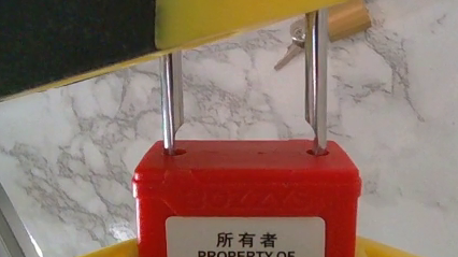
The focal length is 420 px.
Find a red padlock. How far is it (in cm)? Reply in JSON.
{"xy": [246, 222], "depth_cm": 6.9}
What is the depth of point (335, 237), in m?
0.070
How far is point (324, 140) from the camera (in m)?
0.077
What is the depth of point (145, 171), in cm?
6.9
